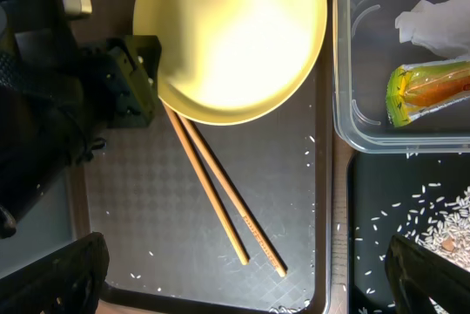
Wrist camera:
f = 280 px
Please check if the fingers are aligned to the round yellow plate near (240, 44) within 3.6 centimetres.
no
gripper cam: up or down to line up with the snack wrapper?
up
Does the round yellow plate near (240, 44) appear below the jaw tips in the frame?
no
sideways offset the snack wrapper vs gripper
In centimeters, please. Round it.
15 right
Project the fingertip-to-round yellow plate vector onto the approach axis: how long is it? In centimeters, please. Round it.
22
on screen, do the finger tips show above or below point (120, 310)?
above
